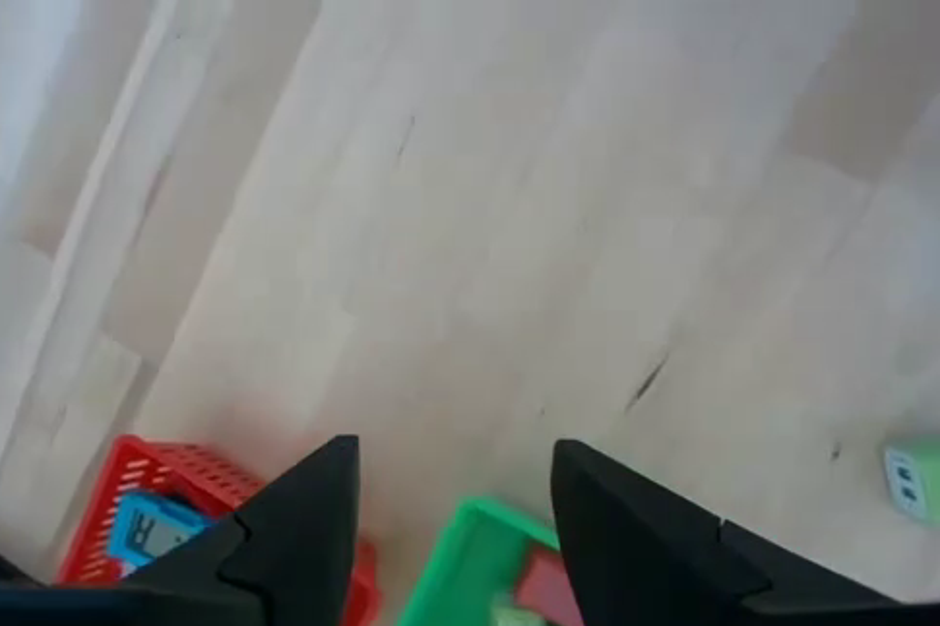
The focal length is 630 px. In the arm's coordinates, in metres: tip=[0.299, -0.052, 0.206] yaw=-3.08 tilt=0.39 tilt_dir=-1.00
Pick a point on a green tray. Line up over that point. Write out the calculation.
Green tray: at (448, 621)
Where the gripper would land: (501, 389)
Error right in the image ≈ -0.027 m
Error up in the image ≈ -0.123 m
Image right, in the arm's axes = (cos(yaw), sin(yaw)) = (cos(-3.08), sin(-3.08)) = (-0.998, -0.062)
Image up, in the arm's axes = (-sin(yaw), cos(yaw)) = (0.062, -0.998)
Move = error right × image right + error up × image up = -0.027 × (-0.998, -0.062) + (-0.123) × (0.062, -0.998) = (0.019, 0.124) m
Target = tip + move = (0.299, -0.052) + (0.019, 0.124) = (0.318, 0.072) m
Distance to move = √(0.019² + 0.124²) = 0.125 m
Lined up before the move (within 0.02 m)? 0.125 ≥ 0.02, so no
